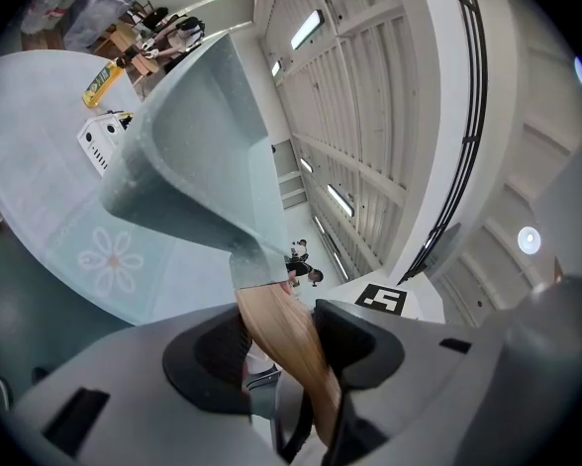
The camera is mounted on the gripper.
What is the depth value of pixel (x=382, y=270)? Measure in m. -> 2.44 m
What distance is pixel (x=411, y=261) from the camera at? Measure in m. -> 2.15 m
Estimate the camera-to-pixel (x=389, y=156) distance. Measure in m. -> 1.66 m
